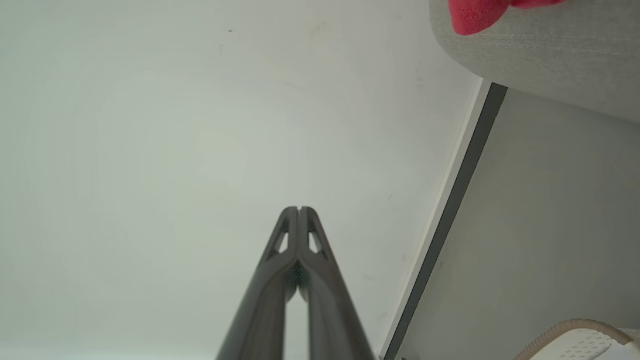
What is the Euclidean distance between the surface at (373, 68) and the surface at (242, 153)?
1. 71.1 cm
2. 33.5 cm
2. 33.5 cm
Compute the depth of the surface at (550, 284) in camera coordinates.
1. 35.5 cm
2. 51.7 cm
2. 51.7 cm
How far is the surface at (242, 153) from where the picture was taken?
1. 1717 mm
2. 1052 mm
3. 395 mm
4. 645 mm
4. 645 mm
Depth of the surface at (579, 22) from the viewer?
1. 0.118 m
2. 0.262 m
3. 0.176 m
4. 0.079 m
3. 0.176 m
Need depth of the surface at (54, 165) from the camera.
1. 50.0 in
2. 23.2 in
2. 23.2 in
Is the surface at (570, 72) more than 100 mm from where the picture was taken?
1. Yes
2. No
1. Yes
